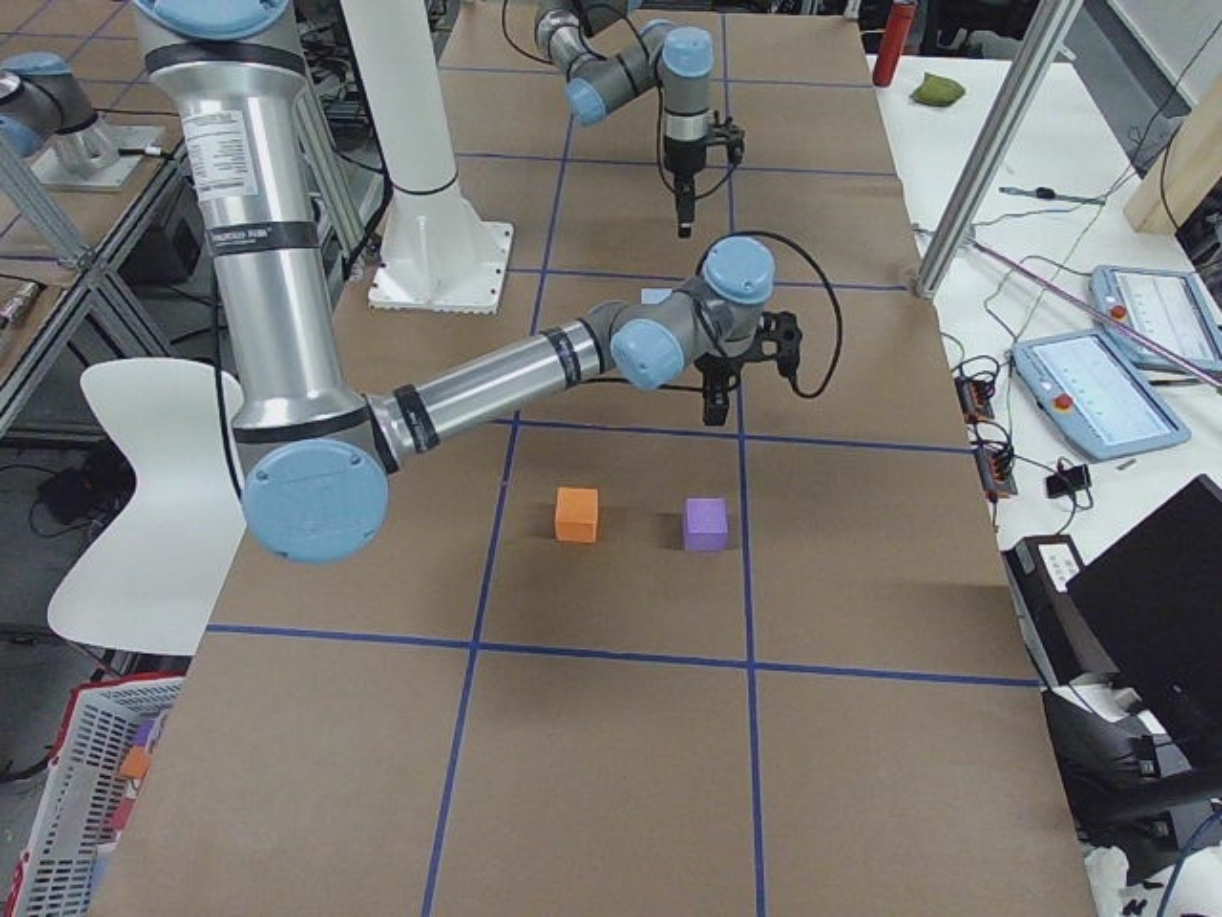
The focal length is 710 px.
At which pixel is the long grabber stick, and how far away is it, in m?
(993, 255), 1.651 m
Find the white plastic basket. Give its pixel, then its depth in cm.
(73, 831), 149.7 cm
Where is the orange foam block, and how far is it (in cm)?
(577, 509), 107.6 cm
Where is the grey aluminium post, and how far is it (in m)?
(1003, 134), 1.138 m
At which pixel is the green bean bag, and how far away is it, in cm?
(934, 88), 203.9 cm
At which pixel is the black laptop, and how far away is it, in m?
(1150, 602), 0.877 m
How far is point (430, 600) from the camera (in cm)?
106.0
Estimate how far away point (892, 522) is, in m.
1.137
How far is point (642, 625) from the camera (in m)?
1.034
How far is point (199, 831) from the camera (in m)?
0.885
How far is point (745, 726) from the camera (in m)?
0.957
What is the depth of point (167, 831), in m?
0.883
